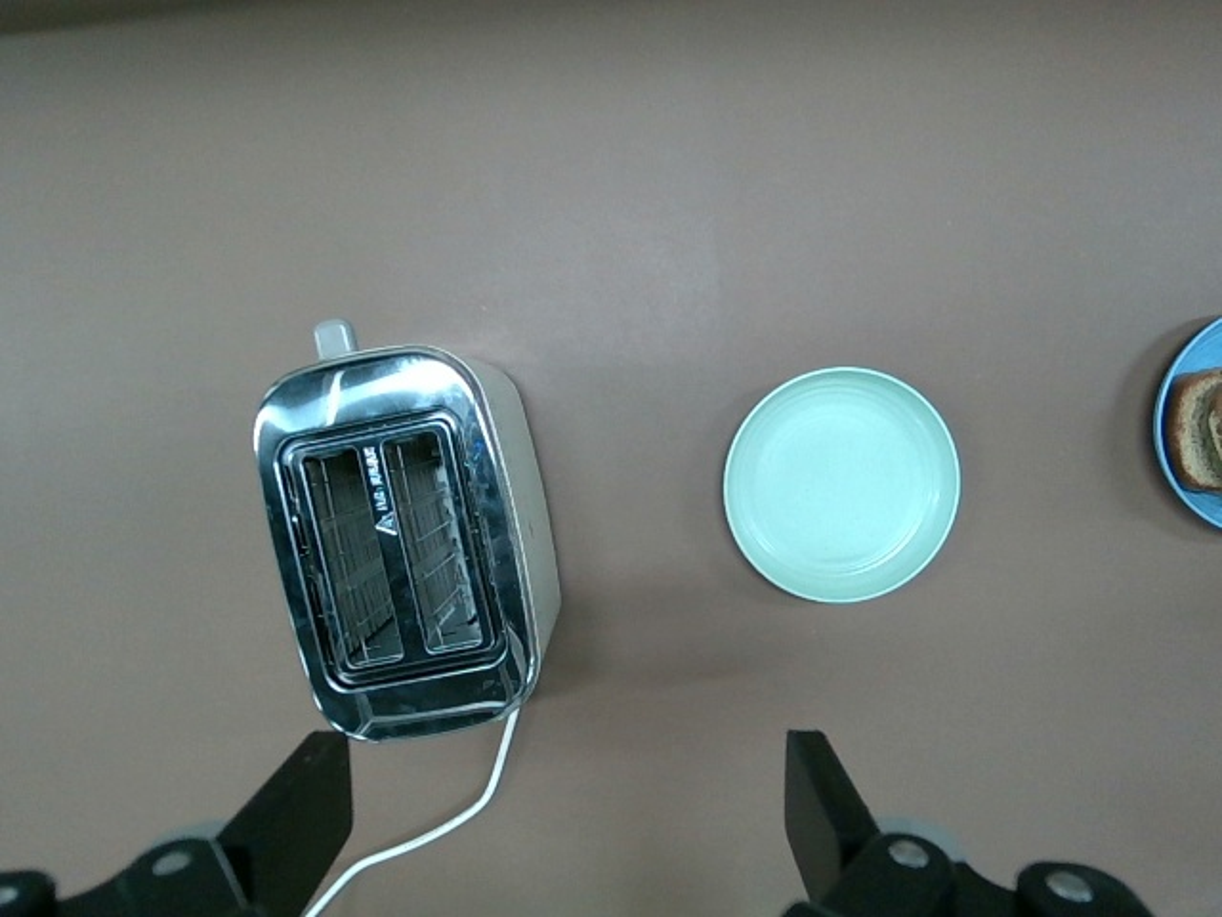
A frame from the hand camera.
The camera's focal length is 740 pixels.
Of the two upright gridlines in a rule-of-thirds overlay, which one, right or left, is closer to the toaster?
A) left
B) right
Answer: A
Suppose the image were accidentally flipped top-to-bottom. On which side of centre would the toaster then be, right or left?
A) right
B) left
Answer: B
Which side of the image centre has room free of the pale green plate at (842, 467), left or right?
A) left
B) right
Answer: A
